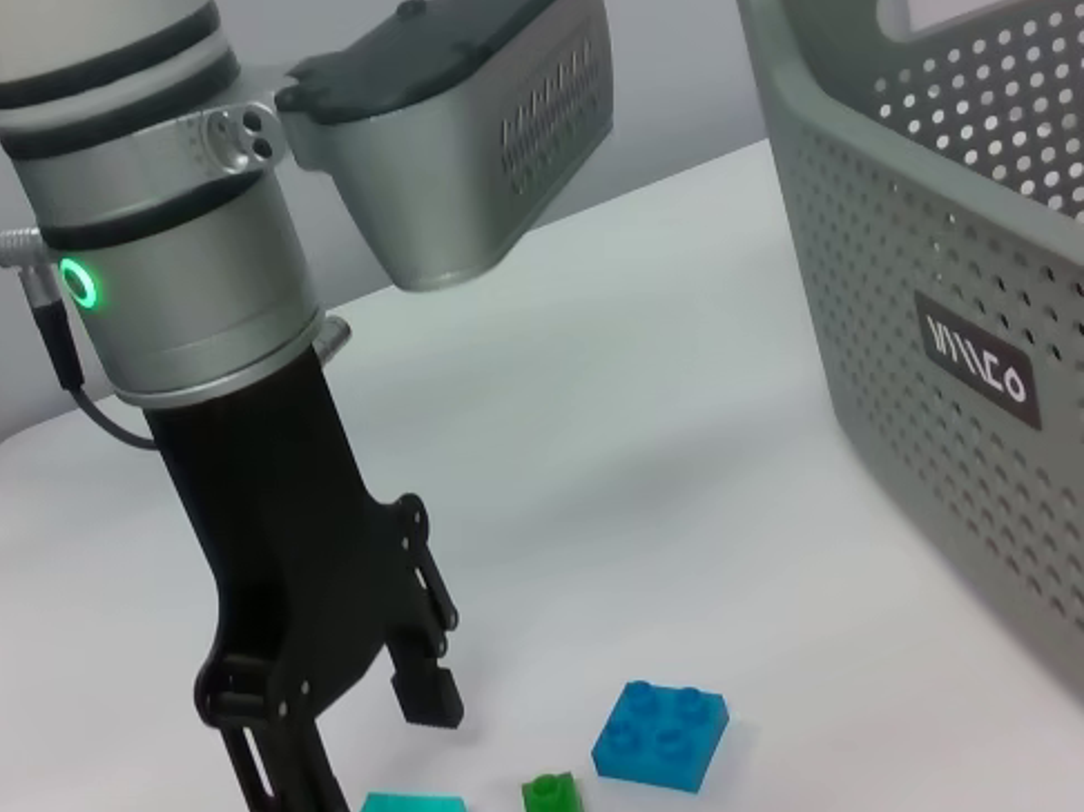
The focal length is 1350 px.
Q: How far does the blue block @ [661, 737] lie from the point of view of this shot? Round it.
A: 16 in
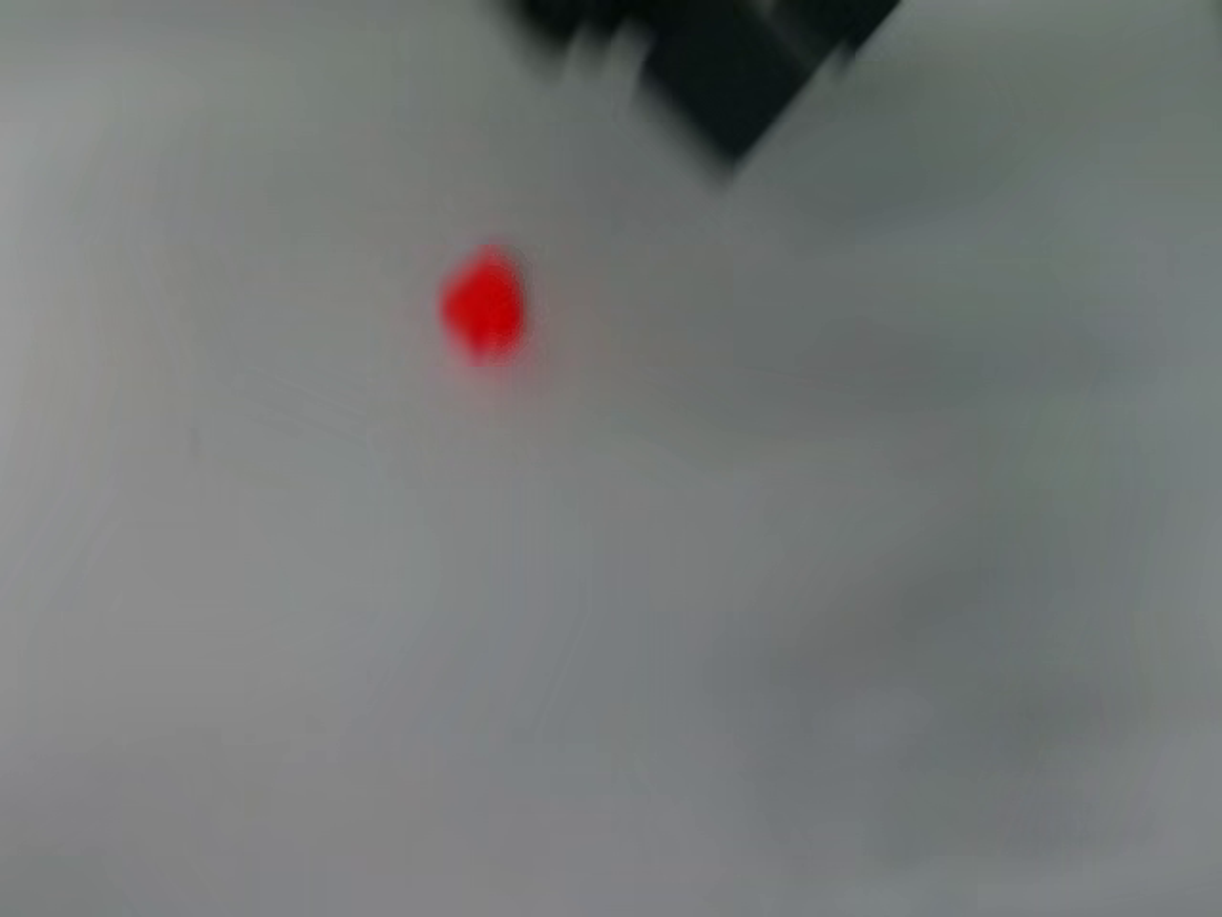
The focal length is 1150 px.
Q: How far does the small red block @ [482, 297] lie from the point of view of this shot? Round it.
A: 11 in
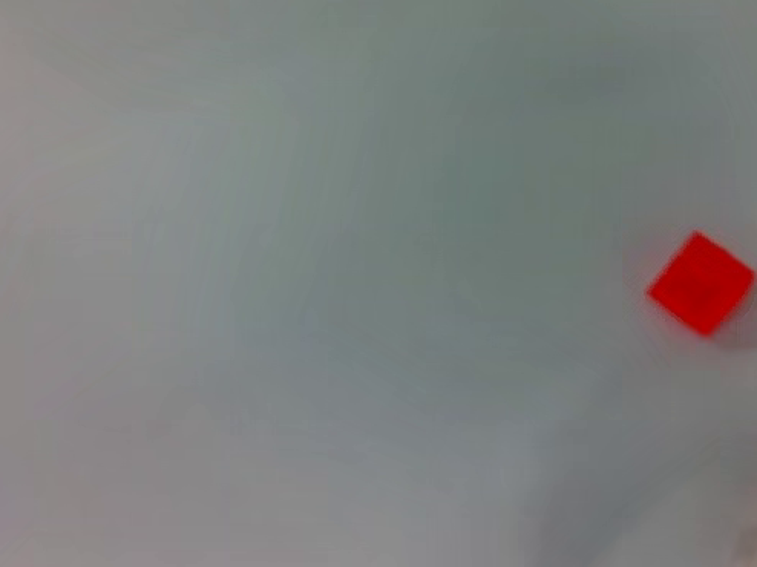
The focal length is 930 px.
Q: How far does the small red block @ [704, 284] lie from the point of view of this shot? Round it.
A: 8 in
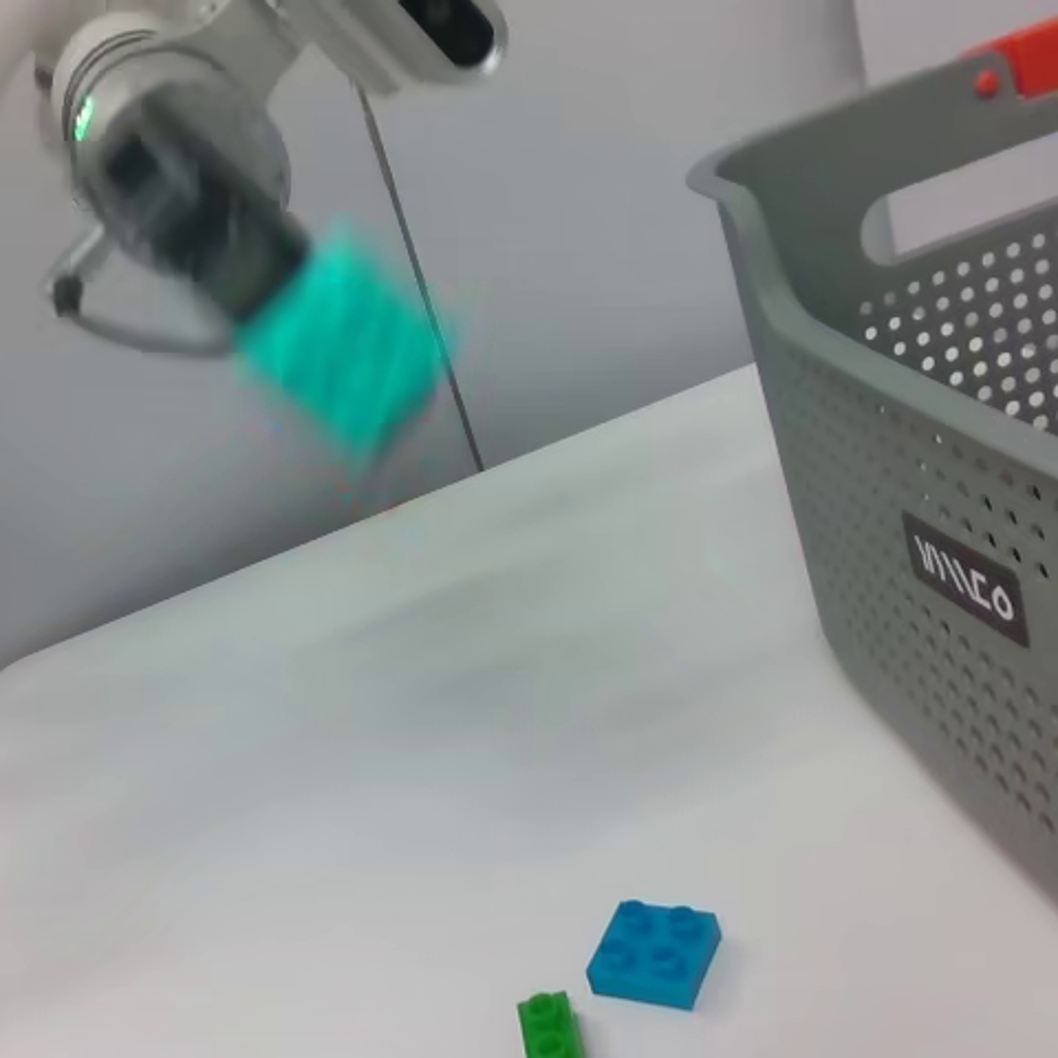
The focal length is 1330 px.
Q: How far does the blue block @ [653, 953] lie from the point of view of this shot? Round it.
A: 16 in
